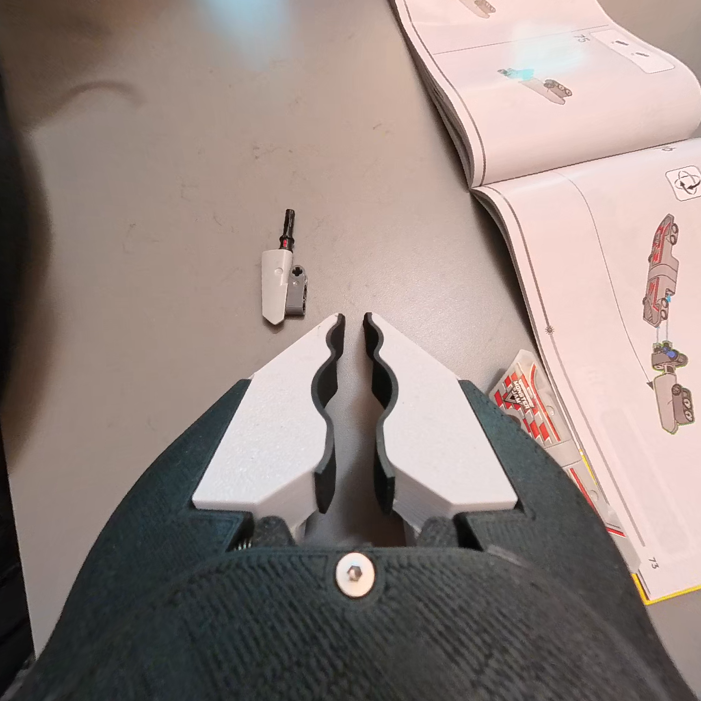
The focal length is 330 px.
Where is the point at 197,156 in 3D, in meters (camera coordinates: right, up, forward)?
(-0.084, 0.108, 0.182)

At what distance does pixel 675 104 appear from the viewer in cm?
16.5

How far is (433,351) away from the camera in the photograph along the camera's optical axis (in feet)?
0.494

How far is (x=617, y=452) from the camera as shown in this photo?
0.136 m

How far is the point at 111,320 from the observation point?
6.22 inches

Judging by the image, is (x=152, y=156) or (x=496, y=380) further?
(x=152, y=156)

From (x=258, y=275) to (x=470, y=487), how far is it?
0.444 feet

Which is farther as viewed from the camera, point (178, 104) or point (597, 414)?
point (178, 104)

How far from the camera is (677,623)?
12.0 cm

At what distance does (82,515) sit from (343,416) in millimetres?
113

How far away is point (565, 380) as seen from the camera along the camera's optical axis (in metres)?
0.144

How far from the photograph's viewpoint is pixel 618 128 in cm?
16.6

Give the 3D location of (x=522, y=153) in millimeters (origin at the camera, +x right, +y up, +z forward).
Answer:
(88, 100, 165)

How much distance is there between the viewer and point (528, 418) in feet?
0.420

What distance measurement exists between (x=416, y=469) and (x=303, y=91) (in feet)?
0.725

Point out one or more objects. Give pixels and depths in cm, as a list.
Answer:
- open manual [598, 231]: 15.0 cm
- small sub-assembly [282, 284]: 15.4 cm
- stickered panel [526, 396]: 12.9 cm
- grey counter [176, 147]: 18.4 cm

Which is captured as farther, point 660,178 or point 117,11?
point 117,11

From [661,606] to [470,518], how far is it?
0.423 feet
